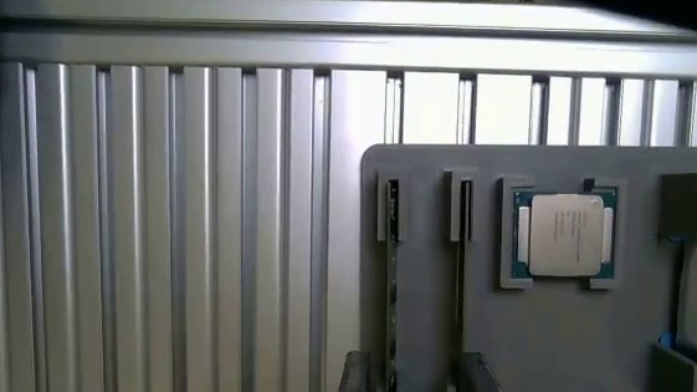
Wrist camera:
### Looking at the picture, what's the actual width of the processor chip?
[A] 0.022 meters
[B] 0.038 meters
[C] 0.007 meters
[D] 0.012 meters
B

